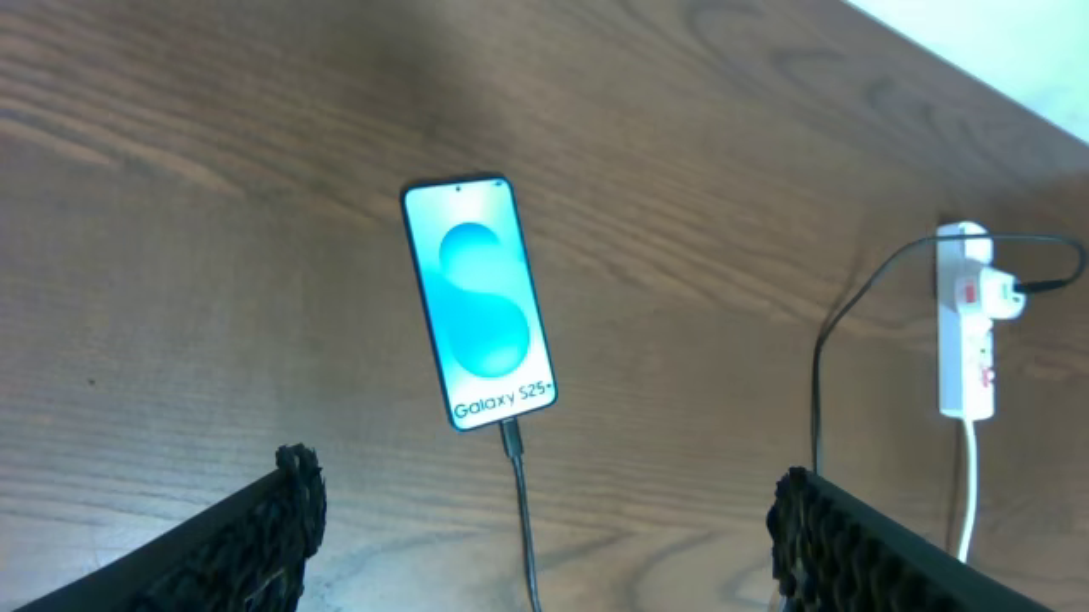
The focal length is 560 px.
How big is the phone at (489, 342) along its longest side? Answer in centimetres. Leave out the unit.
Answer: 15.7
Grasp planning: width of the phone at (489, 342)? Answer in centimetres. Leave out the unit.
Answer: 7.5
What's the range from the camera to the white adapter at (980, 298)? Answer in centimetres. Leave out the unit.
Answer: 53.4
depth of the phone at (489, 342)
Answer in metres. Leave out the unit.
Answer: 0.356
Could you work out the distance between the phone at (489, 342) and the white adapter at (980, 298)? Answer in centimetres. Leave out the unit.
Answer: 49.4
